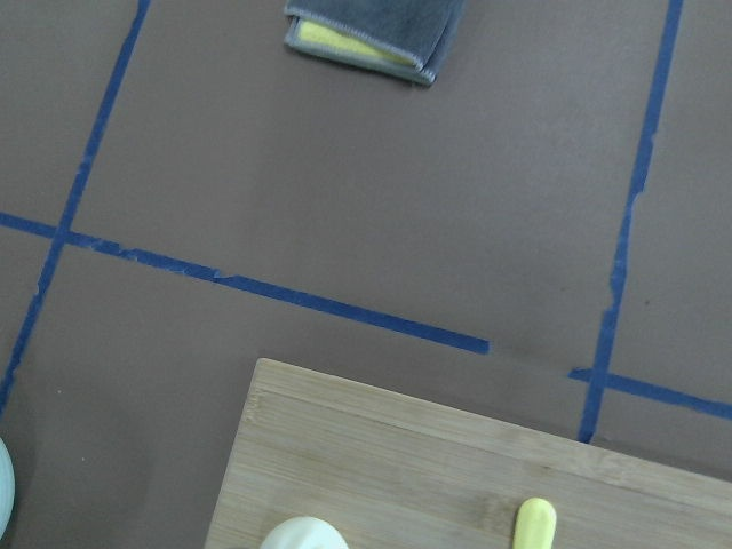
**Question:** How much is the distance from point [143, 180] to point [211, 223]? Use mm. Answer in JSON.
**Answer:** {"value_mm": 65}

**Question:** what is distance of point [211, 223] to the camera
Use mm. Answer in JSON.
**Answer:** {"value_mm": 389}

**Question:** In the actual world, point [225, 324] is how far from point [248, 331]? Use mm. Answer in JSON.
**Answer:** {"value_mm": 18}

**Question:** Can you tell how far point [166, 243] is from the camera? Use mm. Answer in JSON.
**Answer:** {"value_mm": 390}

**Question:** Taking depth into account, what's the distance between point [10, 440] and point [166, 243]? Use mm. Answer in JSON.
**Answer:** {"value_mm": 178}

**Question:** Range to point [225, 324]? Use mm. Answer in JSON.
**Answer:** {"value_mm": 376}

